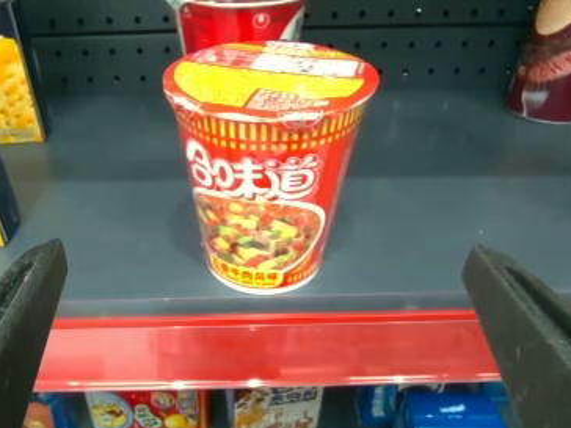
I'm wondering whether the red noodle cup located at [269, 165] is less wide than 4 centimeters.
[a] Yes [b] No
b
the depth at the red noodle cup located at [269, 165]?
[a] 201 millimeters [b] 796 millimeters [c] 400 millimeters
a
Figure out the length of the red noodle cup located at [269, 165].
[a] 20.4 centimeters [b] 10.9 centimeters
b
